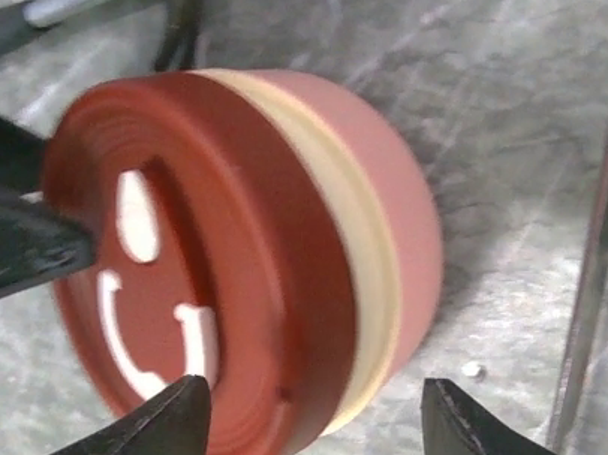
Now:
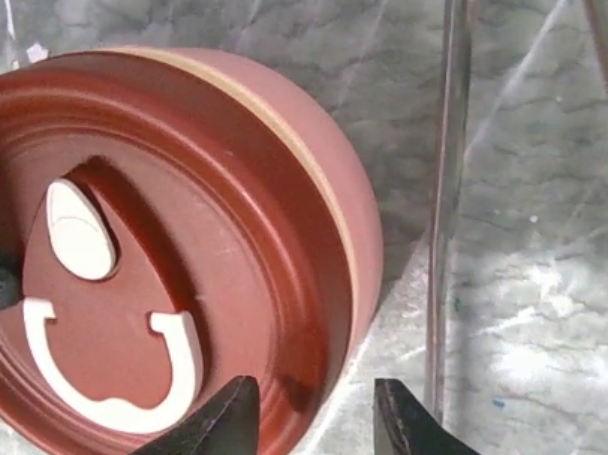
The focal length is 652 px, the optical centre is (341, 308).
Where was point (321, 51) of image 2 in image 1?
[465, 257]
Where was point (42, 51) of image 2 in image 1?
hidden
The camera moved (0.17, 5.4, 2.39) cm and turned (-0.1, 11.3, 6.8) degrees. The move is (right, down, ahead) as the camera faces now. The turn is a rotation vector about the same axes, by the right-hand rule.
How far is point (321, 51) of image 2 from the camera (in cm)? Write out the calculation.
In image 1: (465, 257)
Lens distortion: small
With the camera's turn undone = (465, 257) rotated by (0.1, -11.3, -6.8) degrees = (328, 250)
Disparity in y = 250 - 51 = 199 px
Pixels from centre = 250 - 308 = -58 px
Depth = (focal length * move down - pixels from centre * move ahead) / disparity = (652 * 5.4 - (-58) * 2.39) / 199 = (3520.8 - (-138.62)) / 199 = 3659.42 / 199 = 18.4 cm
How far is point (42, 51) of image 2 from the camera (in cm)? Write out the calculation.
In image 1: hidden, so can't triangulate
Depth ~ 21.0 cm
